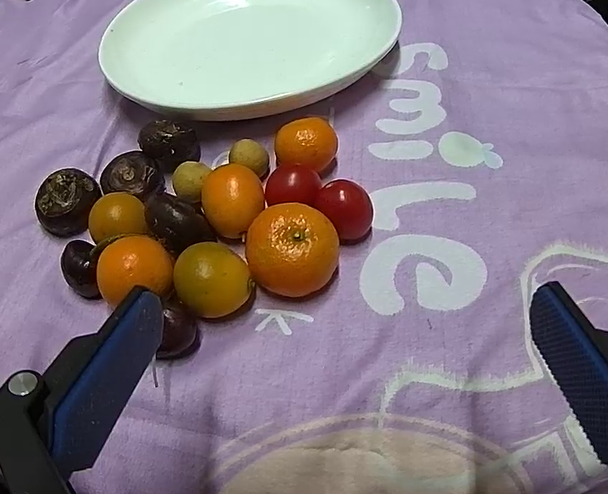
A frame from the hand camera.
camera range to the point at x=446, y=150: 0.267 m
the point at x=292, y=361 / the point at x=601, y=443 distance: 0.147 m
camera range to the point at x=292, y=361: 0.200 m
